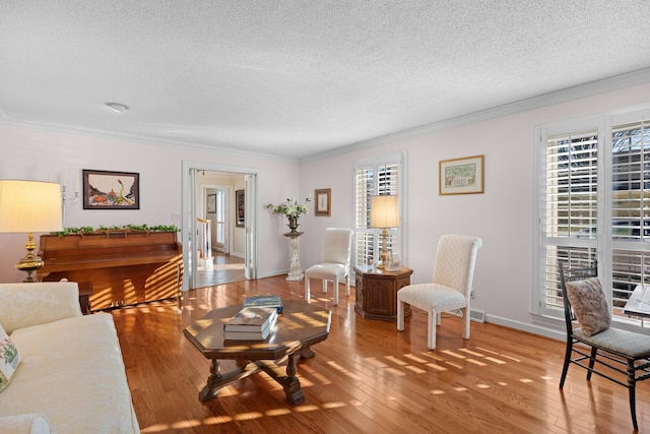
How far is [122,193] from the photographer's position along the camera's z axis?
4508 mm

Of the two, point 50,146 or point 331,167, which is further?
point 331,167

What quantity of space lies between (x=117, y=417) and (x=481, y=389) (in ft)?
7.09

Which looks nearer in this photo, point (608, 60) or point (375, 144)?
point (608, 60)

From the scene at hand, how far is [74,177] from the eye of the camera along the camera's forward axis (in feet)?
13.8

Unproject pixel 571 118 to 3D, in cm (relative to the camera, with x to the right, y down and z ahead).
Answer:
(228, -91, 297)

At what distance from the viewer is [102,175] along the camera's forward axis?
4371mm

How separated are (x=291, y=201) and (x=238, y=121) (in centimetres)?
227

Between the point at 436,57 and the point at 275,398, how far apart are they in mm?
2645

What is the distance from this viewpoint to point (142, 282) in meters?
4.16

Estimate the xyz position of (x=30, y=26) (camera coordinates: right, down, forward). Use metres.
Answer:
(-1.79, -1.16, 1.95)

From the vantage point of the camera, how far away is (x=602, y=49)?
224cm

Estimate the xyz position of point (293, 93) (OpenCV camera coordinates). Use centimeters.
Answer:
(-30, -117, 304)

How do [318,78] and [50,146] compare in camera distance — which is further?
[50,146]

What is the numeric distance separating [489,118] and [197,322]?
3527 millimetres

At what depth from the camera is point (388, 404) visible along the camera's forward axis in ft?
6.75

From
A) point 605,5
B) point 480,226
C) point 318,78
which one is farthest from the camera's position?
point 480,226

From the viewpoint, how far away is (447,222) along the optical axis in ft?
13.0

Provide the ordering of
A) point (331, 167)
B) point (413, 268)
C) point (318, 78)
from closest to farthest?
point (318, 78), point (413, 268), point (331, 167)

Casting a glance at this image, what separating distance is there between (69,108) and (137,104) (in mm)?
810

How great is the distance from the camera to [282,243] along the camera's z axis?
636 centimetres

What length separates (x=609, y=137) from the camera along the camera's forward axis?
2.76m

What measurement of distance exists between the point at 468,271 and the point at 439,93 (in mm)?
1737
